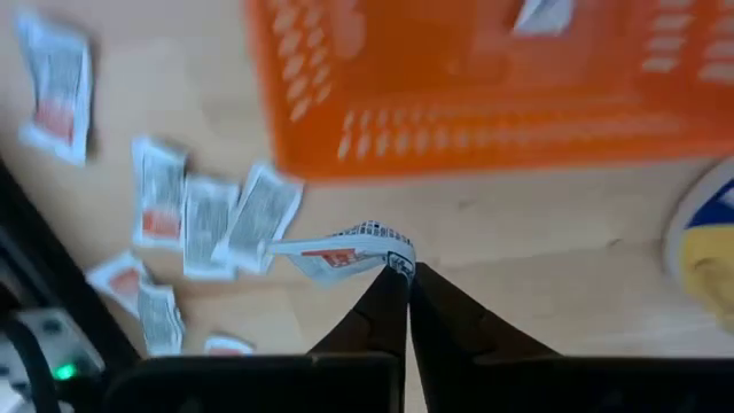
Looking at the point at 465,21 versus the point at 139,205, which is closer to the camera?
the point at 465,21

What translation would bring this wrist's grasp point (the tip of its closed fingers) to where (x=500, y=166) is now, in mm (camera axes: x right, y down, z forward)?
(31, -33, 8)

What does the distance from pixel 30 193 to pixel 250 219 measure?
0.12 metres

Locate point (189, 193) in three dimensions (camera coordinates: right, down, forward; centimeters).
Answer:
(-9.1, -0.9, 18.6)

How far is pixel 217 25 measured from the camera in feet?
0.49

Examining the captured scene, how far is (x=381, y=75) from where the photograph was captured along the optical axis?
6.05 inches

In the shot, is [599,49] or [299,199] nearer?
[599,49]

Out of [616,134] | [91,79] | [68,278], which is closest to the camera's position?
[616,134]

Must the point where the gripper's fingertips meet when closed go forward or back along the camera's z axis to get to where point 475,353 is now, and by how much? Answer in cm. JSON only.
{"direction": "back", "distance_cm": 5.2}

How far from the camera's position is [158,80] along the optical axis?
16.0cm

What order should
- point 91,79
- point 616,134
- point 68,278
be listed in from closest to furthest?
point 616,134 → point 91,79 → point 68,278

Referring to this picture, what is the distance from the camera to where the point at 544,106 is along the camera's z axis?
0.15 m

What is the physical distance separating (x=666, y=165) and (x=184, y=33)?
0.22 metres

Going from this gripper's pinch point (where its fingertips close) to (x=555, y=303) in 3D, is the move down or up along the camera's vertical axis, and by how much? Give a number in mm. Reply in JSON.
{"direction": "down", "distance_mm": 34}

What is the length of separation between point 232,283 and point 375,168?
136mm

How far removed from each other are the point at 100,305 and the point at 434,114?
22.5cm

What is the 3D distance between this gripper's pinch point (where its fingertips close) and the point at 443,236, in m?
0.09

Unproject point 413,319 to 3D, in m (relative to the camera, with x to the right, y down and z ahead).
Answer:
(0.011, 0.027, 0.092)

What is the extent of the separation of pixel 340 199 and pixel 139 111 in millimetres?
100

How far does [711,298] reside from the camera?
16.3 centimetres

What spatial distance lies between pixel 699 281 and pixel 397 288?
0.17 metres

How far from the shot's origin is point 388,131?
0.467 feet

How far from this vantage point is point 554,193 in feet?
0.58

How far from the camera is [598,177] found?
17.2cm

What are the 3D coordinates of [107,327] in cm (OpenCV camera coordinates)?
(-16.3, 7.2, 22.7)

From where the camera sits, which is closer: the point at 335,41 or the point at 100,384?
the point at 335,41

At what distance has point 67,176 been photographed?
0.18 m
